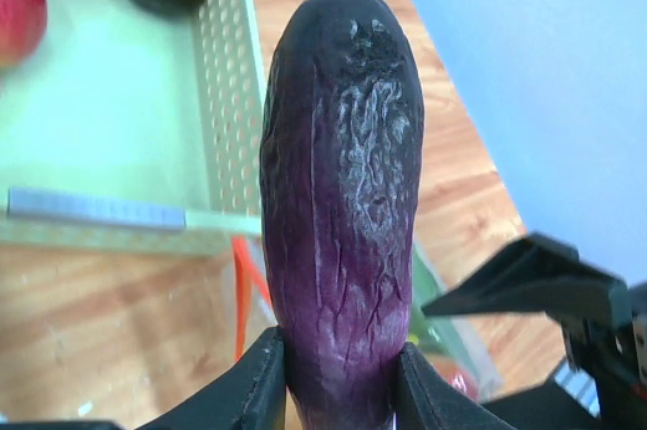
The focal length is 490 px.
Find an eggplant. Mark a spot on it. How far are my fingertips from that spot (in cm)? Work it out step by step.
Where the fingertips would meet: pixel (343, 349), depth ≈ 14.9 cm
Eggplant: pixel (342, 136), depth ≈ 10.8 cm
Ahead = object depth - fingertip depth = 10.8 - 14.9 = -4.1 cm
Right of the fingertips ≈ 0.0 cm
Down from the fingertips ≈ -5.2 cm
Straight-line distance = √(ahead² + right² + down²) = √((-4.1)² + 0.0² + (-5.2)²) = 6.6 cm
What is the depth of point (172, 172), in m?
0.355
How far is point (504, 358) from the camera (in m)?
0.547
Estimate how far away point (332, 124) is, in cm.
10.7
